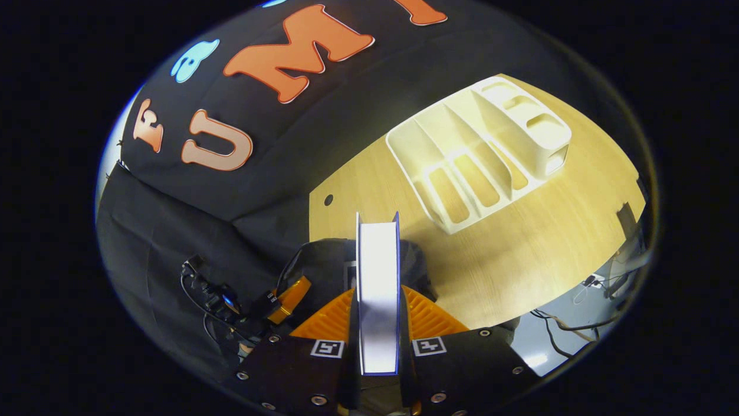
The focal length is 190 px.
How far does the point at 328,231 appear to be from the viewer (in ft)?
2.347

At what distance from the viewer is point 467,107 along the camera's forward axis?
33.3 centimetres

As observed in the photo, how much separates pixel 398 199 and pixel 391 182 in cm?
8.0

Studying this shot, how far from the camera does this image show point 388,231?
145mm

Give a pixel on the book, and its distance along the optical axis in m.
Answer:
[378,291], 0.128 m

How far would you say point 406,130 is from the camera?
0.389 meters

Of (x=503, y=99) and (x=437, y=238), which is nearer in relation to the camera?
(x=503, y=99)

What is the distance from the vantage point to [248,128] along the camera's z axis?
49.7 cm

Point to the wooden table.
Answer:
(553, 245)

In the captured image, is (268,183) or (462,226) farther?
(268,183)

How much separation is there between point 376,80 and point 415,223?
0.516 m

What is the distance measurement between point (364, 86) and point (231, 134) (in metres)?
0.487

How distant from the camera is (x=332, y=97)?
501 mm

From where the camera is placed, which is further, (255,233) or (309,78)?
(255,233)

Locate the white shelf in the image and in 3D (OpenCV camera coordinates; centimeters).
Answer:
(482, 150), at (29.6, -17.5, 41.2)

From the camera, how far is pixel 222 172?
608mm

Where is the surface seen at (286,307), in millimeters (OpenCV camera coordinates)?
(-141, 188, 256)

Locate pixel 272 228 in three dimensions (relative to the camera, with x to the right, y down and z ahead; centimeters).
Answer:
(-56.8, 12.9, 99.4)

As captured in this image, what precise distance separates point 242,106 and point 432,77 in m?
0.636

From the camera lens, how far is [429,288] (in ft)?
1.228

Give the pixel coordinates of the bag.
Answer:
[324,261]
